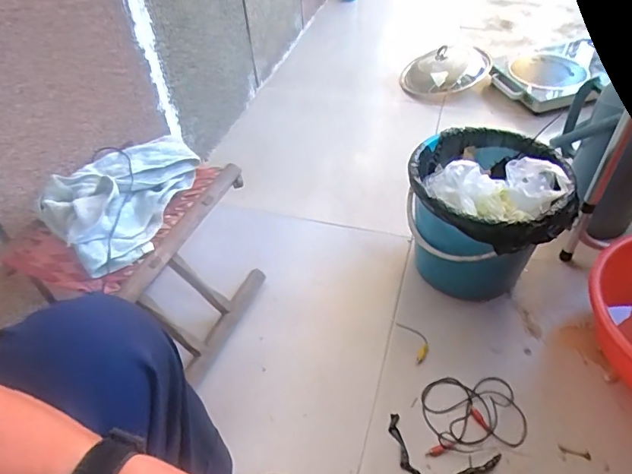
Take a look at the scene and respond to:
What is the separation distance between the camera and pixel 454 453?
0.75 meters

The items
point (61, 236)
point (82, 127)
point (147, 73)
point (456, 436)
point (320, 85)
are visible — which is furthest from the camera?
point (320, 85)

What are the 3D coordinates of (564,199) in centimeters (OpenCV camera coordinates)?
(39.6, -6.0, 76.8)

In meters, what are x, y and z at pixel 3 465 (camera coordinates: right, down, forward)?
(-0.153, 0.112, 0.236)

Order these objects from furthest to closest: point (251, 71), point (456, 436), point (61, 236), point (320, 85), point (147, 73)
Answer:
point (320, 85) → point (251, 71) → point (147, 73) → point (456, 436) → point (61, 236)

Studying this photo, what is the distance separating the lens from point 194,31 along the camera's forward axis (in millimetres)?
1104

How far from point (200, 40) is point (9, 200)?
1.927 ft

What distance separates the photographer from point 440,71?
139.7 centimetres

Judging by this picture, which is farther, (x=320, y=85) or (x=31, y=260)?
(x=320, y=85)

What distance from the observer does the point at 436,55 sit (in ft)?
4.53

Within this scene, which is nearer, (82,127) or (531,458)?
(531,458)

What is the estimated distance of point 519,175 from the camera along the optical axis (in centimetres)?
81.2

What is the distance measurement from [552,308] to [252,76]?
992 millimetres

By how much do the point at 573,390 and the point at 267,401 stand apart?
518mm

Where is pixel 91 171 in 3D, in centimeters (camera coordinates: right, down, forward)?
(-34.7, -10.2, 74.4)

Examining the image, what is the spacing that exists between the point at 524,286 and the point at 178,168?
0.69 m

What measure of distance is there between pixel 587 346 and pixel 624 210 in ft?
1.05

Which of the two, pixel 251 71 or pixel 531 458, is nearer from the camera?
pixel 531 458

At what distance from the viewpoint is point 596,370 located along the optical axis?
0.82 metres

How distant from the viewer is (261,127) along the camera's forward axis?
1486 millimetres

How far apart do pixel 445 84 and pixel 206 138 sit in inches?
27.91

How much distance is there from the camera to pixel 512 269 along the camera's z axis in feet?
2.91

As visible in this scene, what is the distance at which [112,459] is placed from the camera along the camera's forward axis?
0.26 m
